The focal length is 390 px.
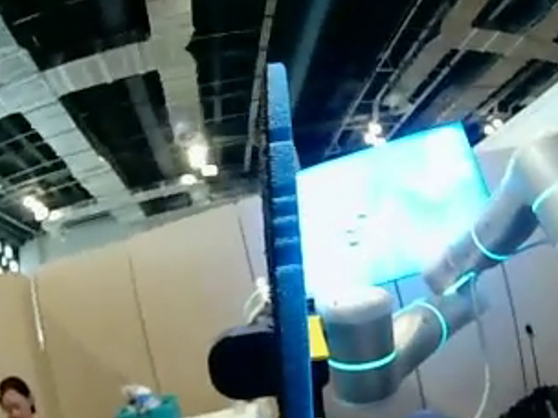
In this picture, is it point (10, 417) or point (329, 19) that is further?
point (329, 19)

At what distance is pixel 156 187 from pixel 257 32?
3108 millimetres

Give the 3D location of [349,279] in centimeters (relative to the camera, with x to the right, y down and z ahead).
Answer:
(33.7, 33.4, 180.8)

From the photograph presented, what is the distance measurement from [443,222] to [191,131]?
14.057 feet

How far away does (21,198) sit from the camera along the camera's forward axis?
536.0 cm

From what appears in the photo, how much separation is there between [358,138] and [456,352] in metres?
4.81

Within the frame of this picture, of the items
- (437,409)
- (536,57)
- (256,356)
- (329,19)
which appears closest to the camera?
(256,356)

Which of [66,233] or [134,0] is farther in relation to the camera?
[66,233]

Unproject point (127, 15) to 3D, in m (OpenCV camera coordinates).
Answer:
(-1.554, -2.040, 3.433)

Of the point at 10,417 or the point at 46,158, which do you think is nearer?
the point at 10,417

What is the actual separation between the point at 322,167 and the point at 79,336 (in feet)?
6.27

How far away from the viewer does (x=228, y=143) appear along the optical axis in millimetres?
5964

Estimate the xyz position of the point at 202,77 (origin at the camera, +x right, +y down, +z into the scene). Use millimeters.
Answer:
(-979, -1703, 4737)

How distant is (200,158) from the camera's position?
19.426ft

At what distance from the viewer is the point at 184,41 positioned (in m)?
3.80

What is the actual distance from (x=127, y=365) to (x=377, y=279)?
5.426 ft

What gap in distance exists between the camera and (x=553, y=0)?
3657 mm

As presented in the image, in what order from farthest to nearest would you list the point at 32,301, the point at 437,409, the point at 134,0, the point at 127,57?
the point at 127,57 > the point at 134,0 > the point at 32,301 > the point at 437,409

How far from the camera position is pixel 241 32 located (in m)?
4.18

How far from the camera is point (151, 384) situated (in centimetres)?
217.6

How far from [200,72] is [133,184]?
94.46 inches

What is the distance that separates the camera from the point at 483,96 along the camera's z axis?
224.07 inches

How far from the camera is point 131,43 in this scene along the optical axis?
3613 mm
